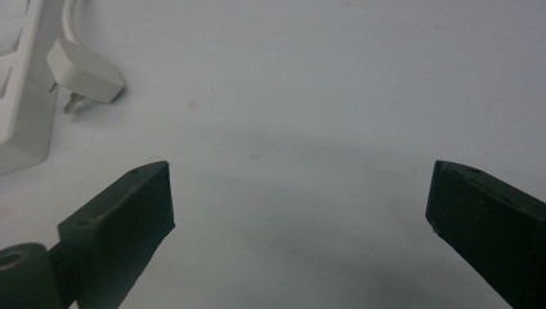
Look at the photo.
For pixel <115, 193> and pixel <259, 58>, whose distance to the camera is larger? pixel <259, 58>
distance camera pixel <423, 39>
Report lengths in centimetres. 18.2 cm
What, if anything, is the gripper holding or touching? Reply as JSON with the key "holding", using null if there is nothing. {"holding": null}
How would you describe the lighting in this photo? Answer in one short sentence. The lighting is rather dim, with soft shadows on the surface.
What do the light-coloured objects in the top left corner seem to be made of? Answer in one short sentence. They seem to be made of hard plastic.
how far away is the plug at <84, 76> from the camera in this shot
Report lengths in centimetres. 16.5 cm
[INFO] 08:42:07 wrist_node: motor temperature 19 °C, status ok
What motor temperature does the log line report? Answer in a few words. 19 °C
quick check: pixel <49, 144> or pixel <291, 173> closer to cam? pixel <291, 173>
